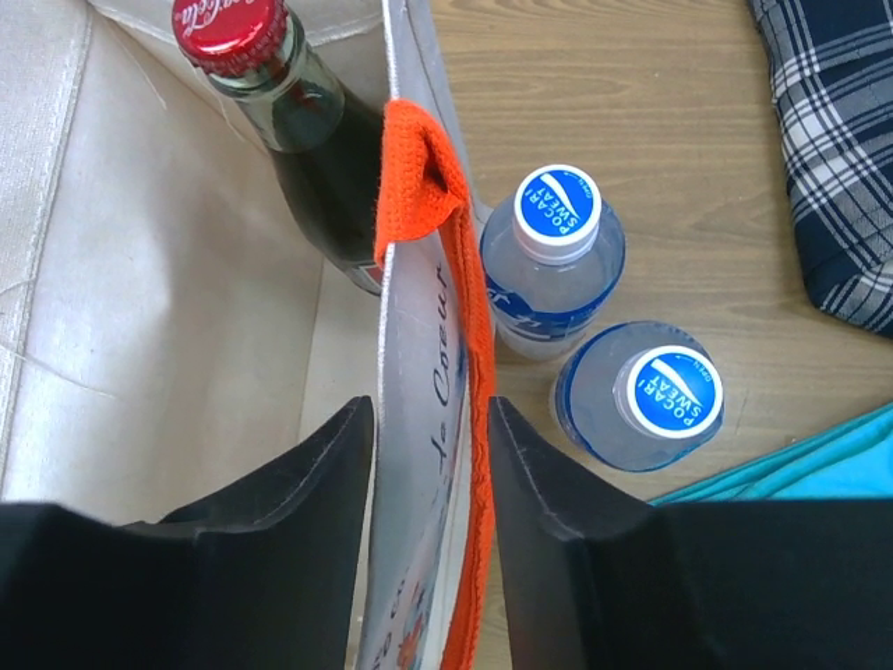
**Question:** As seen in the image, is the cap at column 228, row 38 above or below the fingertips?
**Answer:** Above.

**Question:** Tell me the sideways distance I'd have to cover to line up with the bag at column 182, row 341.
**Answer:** 0.123 m to the left.

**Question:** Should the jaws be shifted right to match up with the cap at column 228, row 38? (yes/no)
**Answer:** No.

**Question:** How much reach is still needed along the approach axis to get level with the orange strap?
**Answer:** 0.042 m.

